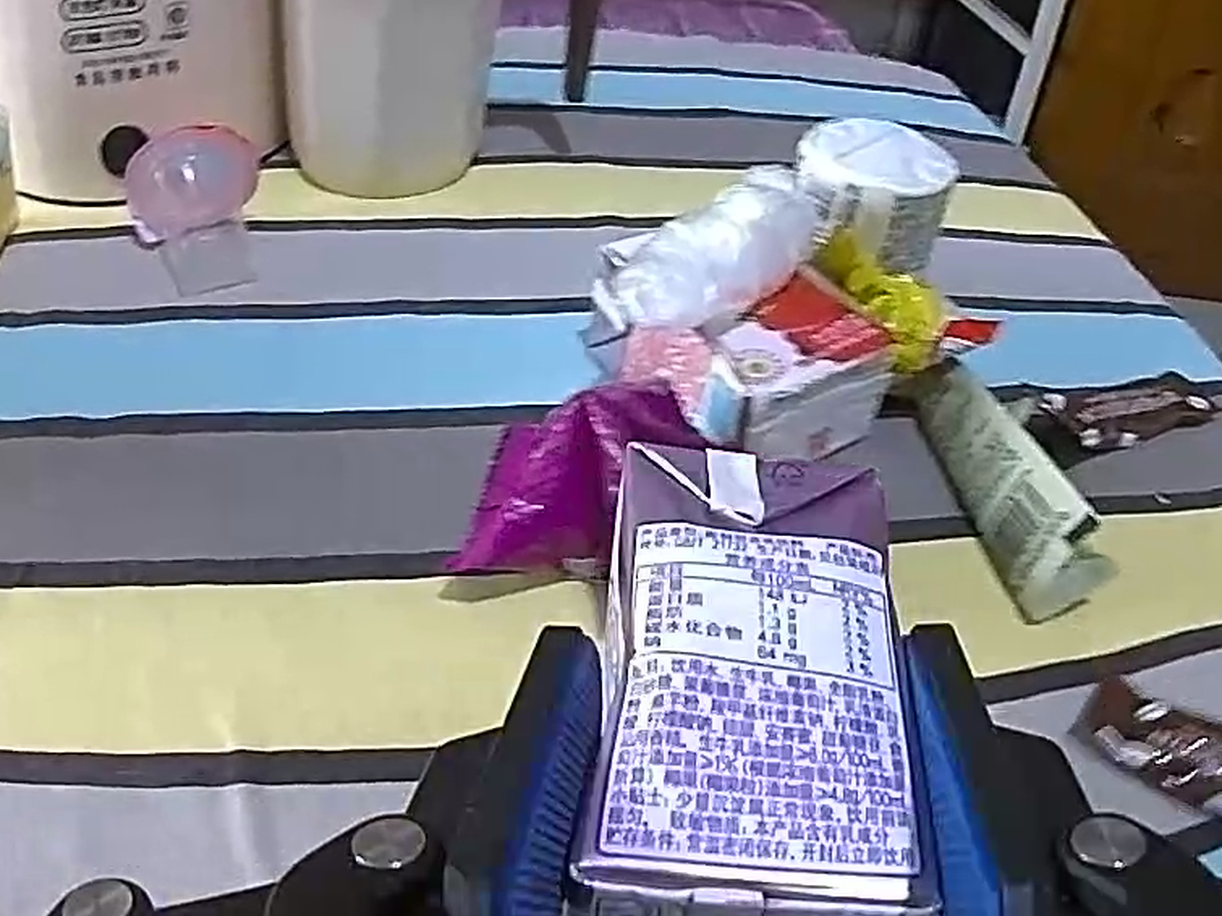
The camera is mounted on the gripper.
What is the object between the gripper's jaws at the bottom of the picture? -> A purple drink carton
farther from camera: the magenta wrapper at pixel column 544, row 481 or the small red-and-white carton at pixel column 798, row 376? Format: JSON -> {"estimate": "small red-and-white carton"}
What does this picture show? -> A gripper holds a printed carton over a striped cloth scattered with wrappers, packages and containers.
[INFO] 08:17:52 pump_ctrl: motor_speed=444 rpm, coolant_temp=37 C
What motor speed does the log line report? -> The log line reports a motor speed of 444 rpm.
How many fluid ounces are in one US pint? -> There are 16 US fluid ounces in one US pint.
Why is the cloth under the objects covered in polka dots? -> It isn't; the cloth has stripes, not polka dots.
